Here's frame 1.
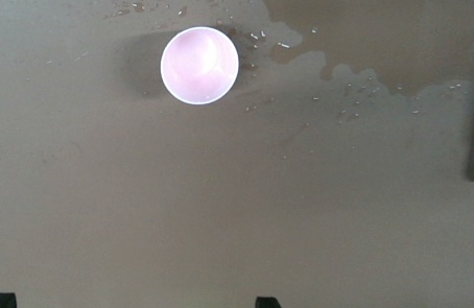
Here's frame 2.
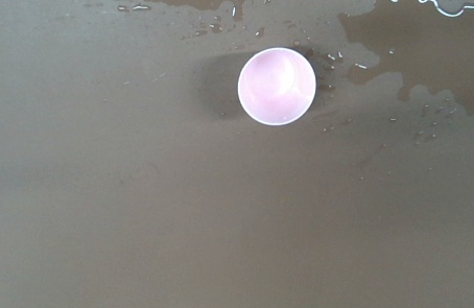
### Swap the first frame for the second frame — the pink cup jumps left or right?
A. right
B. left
A

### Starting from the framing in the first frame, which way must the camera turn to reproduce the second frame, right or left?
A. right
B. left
B

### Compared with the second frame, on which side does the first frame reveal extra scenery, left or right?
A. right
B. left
A

